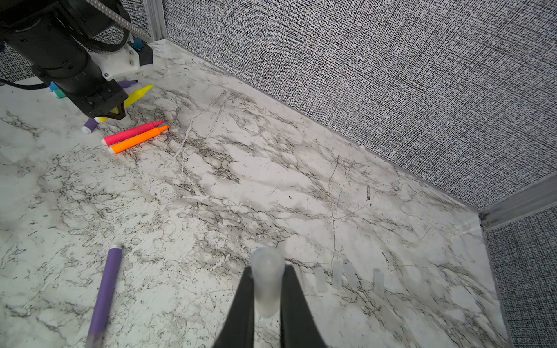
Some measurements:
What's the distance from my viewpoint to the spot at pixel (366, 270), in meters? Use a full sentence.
From the viewpoint of this photo, the spot at pixel (366, 270) is 0.36 m away.
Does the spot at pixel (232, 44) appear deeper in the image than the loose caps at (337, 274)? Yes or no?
Yes.
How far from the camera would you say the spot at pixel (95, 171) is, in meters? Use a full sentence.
In camera coordinates, the spot at pixel (95, 171) has a depth of 0.36 m.
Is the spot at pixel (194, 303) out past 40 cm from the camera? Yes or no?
No.
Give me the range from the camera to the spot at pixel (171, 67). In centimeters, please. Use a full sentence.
From the viewpoint of this photo, the spot at pixel (171, 67) is 60 cm away.
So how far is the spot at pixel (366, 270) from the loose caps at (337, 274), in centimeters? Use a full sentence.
The real-world distance between the spot at pixel (366, 270) and the loose caps at (337, 274) is approximately 6 cm.
